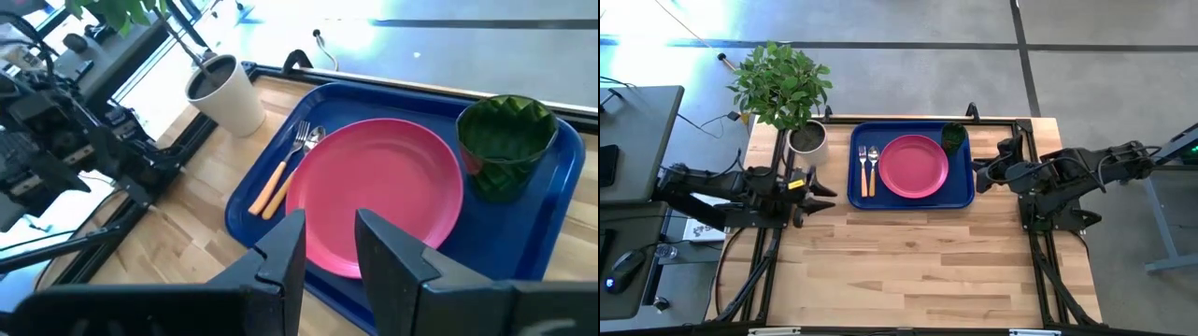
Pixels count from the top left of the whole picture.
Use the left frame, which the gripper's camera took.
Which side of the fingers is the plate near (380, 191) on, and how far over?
right: 101 mm

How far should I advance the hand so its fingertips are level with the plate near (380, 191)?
approx. 318 mm

